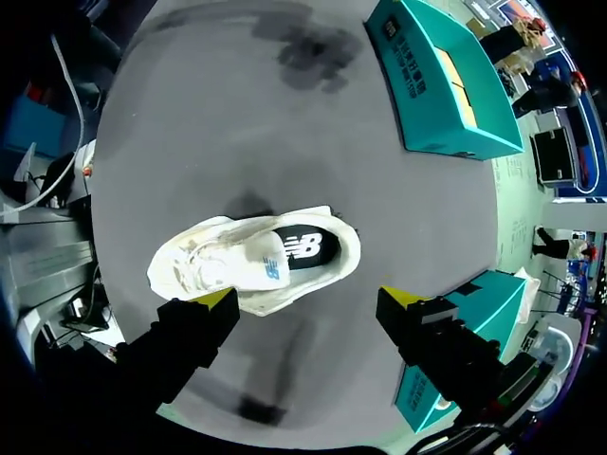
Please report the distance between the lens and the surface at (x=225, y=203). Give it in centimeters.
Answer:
27.2 cm
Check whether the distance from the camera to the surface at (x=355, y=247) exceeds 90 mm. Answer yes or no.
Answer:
yes
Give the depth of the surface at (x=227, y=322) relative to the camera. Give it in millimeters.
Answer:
86 mm
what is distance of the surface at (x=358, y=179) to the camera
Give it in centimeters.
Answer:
30.6 cm
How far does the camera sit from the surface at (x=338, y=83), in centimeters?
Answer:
29.7 cm
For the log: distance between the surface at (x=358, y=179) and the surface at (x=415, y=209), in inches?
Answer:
4.9 in
